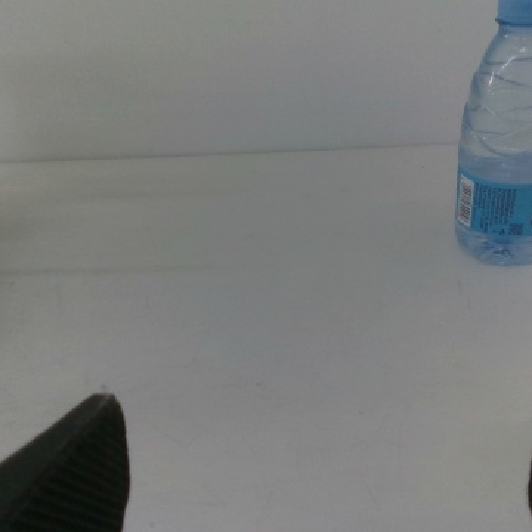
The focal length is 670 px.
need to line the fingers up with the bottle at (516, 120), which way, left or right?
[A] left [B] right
[B]
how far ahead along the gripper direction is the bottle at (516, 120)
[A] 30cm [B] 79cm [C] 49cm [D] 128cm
[A]
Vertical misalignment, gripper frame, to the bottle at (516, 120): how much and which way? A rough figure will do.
Up by 2cm
